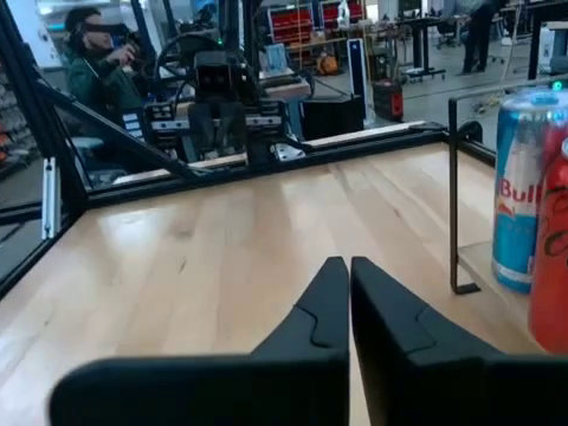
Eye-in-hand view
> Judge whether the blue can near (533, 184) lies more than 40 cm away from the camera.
No
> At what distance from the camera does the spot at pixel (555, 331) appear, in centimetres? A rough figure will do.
20 cm
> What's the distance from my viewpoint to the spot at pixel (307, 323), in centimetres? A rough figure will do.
7 cm
